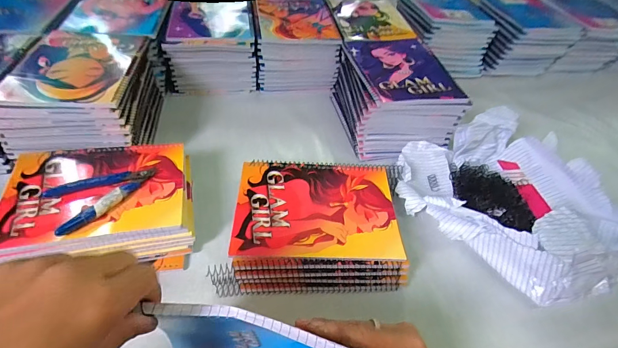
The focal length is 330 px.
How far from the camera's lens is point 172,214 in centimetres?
38.6

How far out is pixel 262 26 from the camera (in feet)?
2.02

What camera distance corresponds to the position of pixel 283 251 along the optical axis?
1.202 ft

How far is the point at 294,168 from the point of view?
453 mm

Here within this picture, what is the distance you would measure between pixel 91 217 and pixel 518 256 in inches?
19.30

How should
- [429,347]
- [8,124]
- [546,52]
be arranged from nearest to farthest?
[429,347] → [8,124] → [546,52]

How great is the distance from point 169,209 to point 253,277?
12.9 centimetres

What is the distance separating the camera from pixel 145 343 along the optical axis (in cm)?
33.5

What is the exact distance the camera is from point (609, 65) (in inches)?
32.31

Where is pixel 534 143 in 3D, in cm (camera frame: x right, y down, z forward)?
(35.9, -4.8, 53.2)

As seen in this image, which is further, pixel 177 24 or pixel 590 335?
pixel 177 24

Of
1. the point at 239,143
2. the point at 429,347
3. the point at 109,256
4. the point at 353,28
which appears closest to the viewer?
the point at 109,256

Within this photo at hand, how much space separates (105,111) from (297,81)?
35.3 centimetres

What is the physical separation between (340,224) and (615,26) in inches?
34.65

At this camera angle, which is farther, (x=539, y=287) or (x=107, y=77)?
(x=107, y=77)

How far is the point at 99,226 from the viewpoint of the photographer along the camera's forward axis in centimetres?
36.1

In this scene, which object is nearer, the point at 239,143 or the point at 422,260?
the point at 422,260

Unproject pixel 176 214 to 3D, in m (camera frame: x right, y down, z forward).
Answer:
(-0.155, 0.048, 0.387)

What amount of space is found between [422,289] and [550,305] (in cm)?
14.3

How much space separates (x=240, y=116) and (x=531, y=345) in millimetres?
553

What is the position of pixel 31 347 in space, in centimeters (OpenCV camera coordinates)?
(-12.3, 7.7, 14.5)

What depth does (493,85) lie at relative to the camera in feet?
2.63

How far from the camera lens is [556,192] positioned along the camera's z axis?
0.50 m
